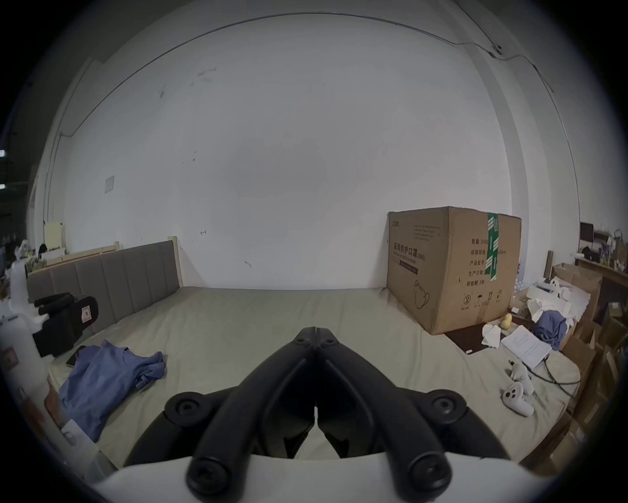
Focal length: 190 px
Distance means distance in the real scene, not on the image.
point 170,259 to point 299,178 dist:
1.06m.
point 400,293 to point 316,98 dist:
1.37m.
point 419,242 to point 436,135 dist:
0.97m.
point 316,98 depth (from camera):
1.00m.
depth reading for point 299,178:
1.10m.
